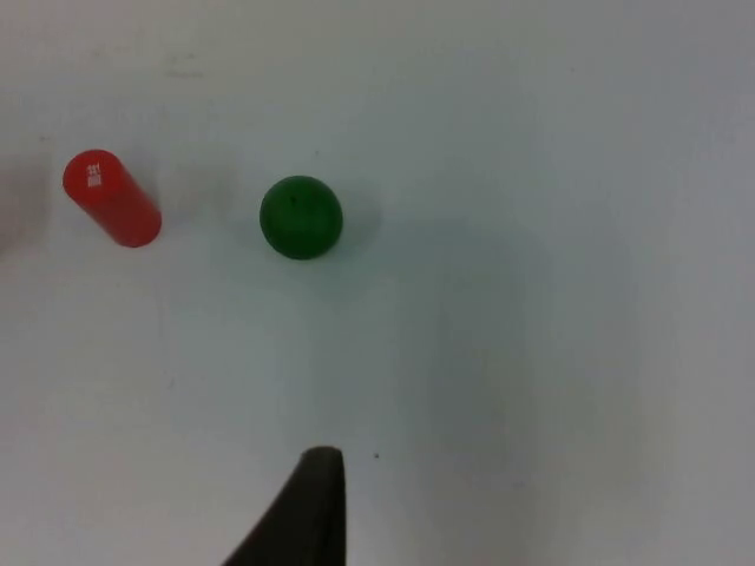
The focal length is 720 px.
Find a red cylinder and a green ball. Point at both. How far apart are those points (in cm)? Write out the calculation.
Red cylinder: at (98, 182), depth ≈ 34.7 cm
Green ball: at (300, 211), depth ≈ 36.6 cm
Difference in the image plane ≈ 9.5 cm
Depth difference = 36.6 − 34.7 = 1.9 cm
Distance = √(difference in the image plane² + depth difference²) = √(9.5² + 1.9²) = 9.7 cm
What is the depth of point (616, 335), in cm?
38.6
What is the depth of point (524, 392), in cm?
37.5
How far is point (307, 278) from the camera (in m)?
0.40
